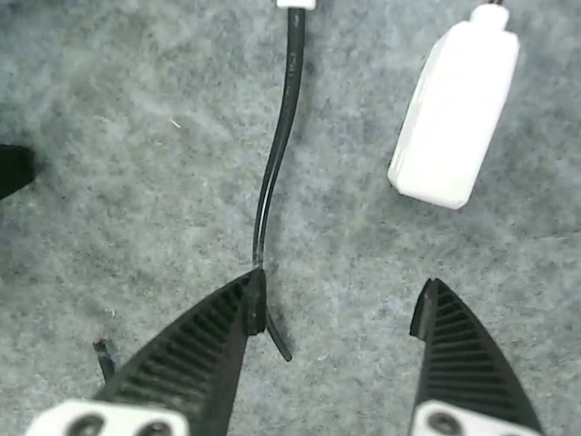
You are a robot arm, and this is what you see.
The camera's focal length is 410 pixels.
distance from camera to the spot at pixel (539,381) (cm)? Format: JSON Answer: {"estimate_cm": 17.4}
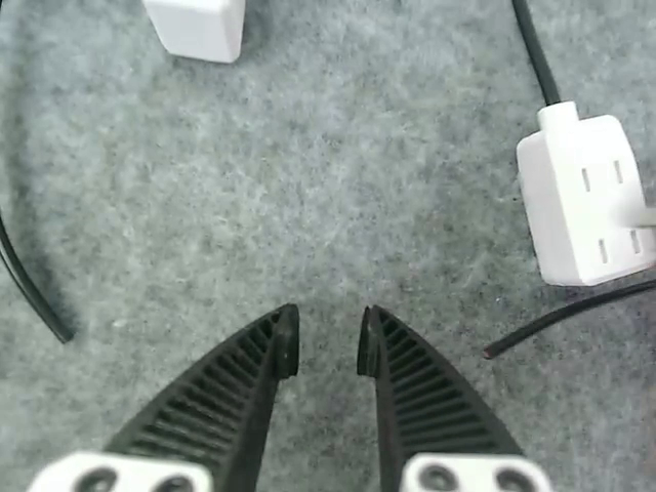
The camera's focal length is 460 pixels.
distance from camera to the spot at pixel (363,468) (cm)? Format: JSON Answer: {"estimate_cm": 14.1}
